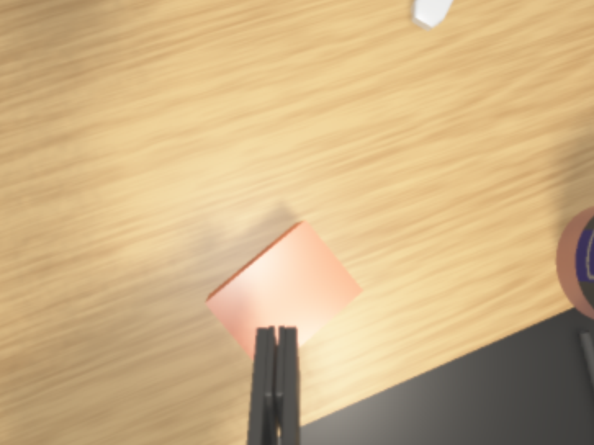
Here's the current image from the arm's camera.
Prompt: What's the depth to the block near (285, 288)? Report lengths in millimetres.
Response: approx. 205 millimetres

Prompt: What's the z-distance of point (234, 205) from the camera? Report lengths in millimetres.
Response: approx. 238 millimetres

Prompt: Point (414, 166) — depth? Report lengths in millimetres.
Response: approx. 249 millimetres

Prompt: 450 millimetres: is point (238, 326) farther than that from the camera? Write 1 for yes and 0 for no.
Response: 0

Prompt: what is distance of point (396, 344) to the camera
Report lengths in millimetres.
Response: approx. 244 millimetres

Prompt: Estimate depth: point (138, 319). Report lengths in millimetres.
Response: approx. 232 millimetres

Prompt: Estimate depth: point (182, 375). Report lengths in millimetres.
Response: approx. 233 millimetres

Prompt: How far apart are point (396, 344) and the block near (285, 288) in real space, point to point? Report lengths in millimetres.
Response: approx. 69 millimetres

